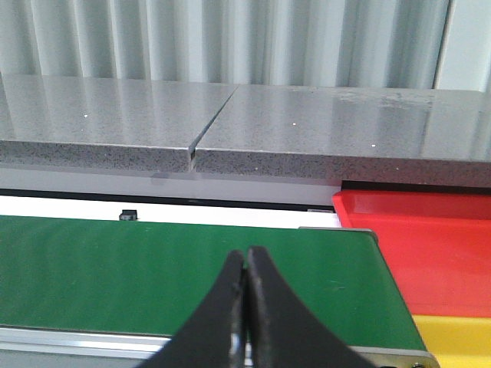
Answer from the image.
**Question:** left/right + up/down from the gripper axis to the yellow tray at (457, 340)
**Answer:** 179 mm right, then 176 mm down

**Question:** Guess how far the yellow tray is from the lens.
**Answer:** 325 mm

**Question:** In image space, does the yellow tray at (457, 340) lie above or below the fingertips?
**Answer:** below

